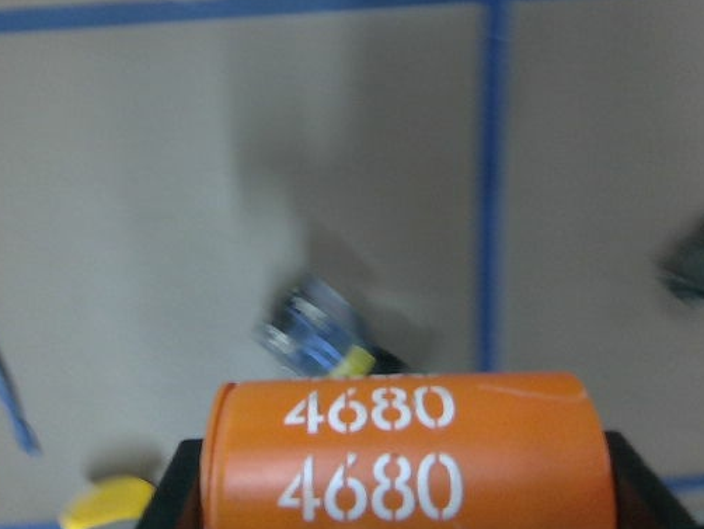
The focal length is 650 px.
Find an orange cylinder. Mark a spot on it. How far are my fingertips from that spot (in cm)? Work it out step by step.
Where the fingertips would meet: pixel (395, 454), depth ≈ 16.0 cm
Orange cylinder: pixel (394, 465), depth ≈ 12.6 cm
Forward = object depth - fingertip depth = 12.6 - 16.0 = -3.4 cm
Right of the fingertips ≈ -0.3 cm
Down from the fingertips ≈ -1.0 cm
Total distance = √(forward² + right² + down²) = √((-3.4)² + (-0.3)² + (-1.0)²) = 3.6 cm
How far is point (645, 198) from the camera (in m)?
0.333
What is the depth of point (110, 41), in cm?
30.6
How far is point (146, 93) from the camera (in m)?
0.312
